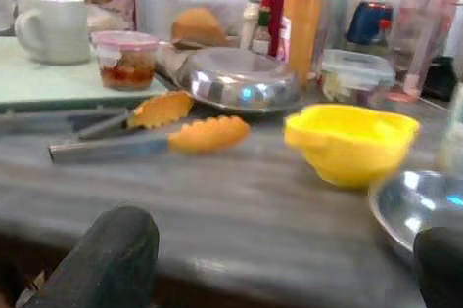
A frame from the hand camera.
Quick check: width of the yellow bowl? Answer in a sentence.
Answer: That'd be about 4.2 in.
Camera distance of the yellow bowl? Answer in a sentence.
Answer: Its depth is about 13.0 in.
